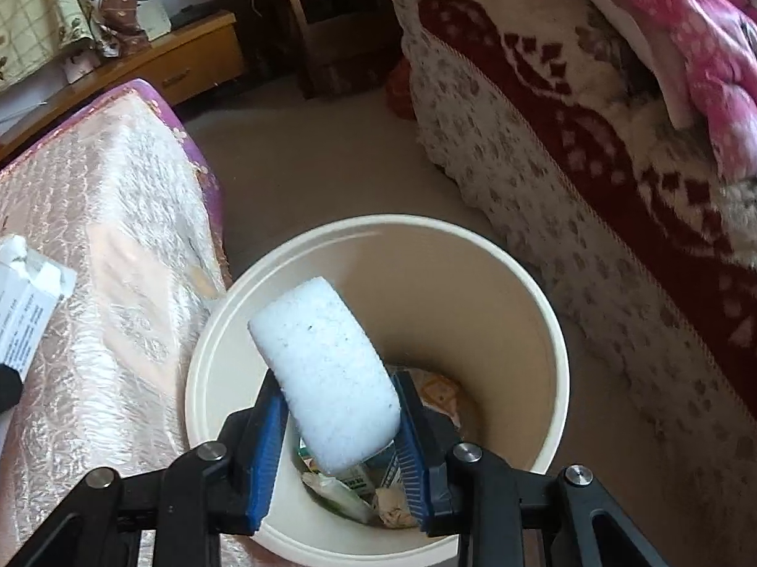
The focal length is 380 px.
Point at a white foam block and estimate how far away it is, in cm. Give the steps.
Pixel: (324, 361)
Edges: (285, 396), (375, 351)
Span in pixels = √((375 − 285)² + (396 − 351)²) = 101 px
Physical span ≈ 2.9 cm
Depth = focal length × physical span / span in pixels = 380 × 2.9 / 101 = 10.9 cm
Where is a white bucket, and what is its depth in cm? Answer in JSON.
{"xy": [437, 296], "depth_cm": 33.5}
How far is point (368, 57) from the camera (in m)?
1.164
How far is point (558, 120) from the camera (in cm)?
35.1
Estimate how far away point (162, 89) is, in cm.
119.1
